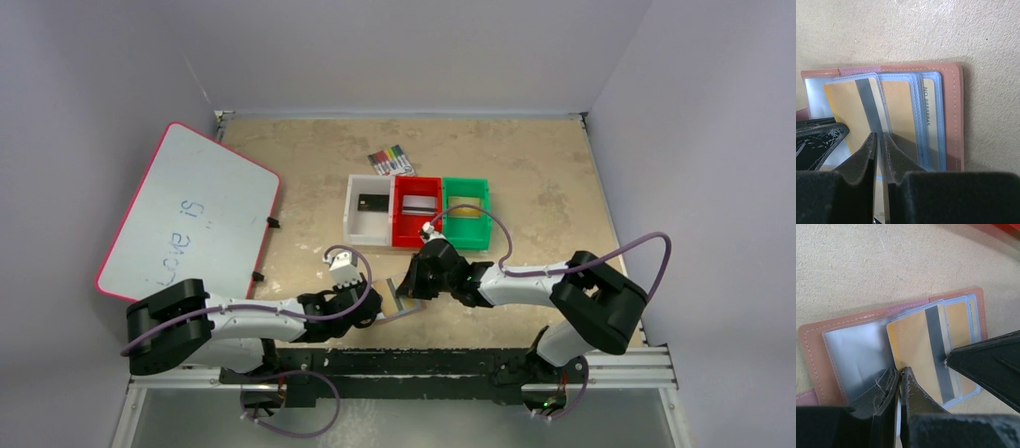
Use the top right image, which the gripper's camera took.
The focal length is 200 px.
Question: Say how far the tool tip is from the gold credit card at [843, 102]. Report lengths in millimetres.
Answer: Distance from the claw tips to the gold credit card at [843, 102] is estimated at 44 mm.

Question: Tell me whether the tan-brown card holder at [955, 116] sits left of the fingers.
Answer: No.

